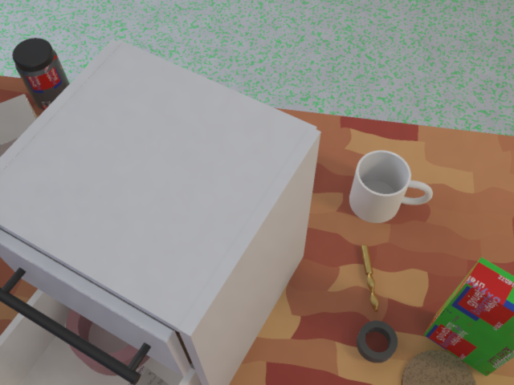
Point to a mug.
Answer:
[383,180]

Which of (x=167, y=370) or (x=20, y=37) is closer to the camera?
(x=167, y=370)

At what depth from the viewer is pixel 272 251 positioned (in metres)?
0.602

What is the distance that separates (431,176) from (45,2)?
1.985 m

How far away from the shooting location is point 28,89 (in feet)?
2.963

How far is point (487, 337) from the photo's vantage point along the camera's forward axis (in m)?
0.649

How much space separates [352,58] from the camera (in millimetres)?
2172

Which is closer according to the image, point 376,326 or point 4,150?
point 376,326

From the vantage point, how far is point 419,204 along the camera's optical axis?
0.848 m

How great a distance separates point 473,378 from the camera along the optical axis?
719mm

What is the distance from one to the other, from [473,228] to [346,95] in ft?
4.318

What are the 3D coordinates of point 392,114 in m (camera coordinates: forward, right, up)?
(2.038, 0.474, 0.274)

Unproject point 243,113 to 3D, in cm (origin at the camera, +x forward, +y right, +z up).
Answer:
(56.9, -1.3, 7.7)

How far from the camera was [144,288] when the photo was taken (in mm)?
479

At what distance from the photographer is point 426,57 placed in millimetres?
2170

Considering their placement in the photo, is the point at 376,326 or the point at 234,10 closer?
the point at 376,326

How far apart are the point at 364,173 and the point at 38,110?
530mm

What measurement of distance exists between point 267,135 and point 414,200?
0.348 meters
